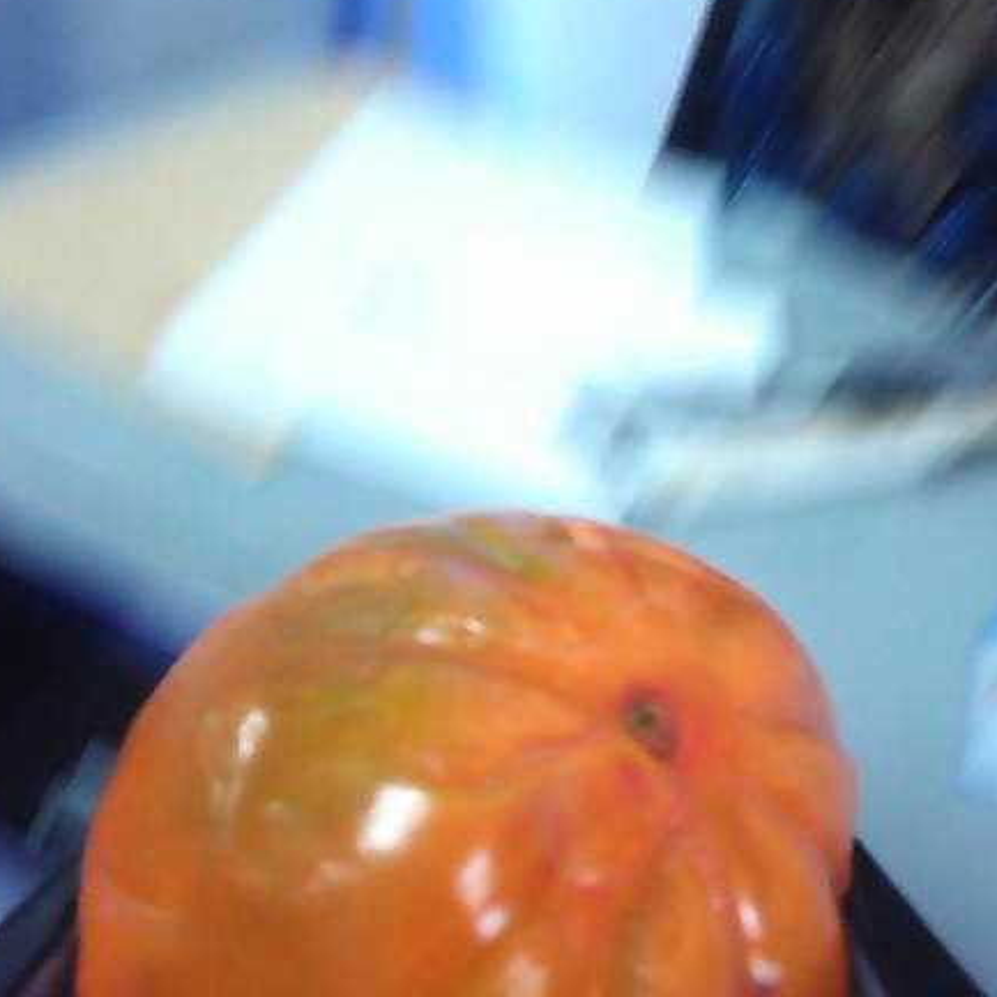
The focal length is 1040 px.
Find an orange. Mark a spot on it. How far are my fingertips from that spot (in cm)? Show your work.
Where the fingertips would meet: at (474, 848), depth ≈ 9.6 cm
Orange: at (480, 781), depth ≈ 8.0 cm
Ahead = object depth − fingertip depth = 8.0 − 9.6 = -1.6 cm
Right of the fingertips ≈ 0.2 cm
Down from the fingertips ≈ -1.1 cm
Distance = √(ahead² + right² + down²) = √((-1.6)² + 0.2² + (-1.1)²) = 2.0 cm
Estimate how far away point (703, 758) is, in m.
0.088
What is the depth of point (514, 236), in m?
0.415
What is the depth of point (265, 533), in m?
0.265
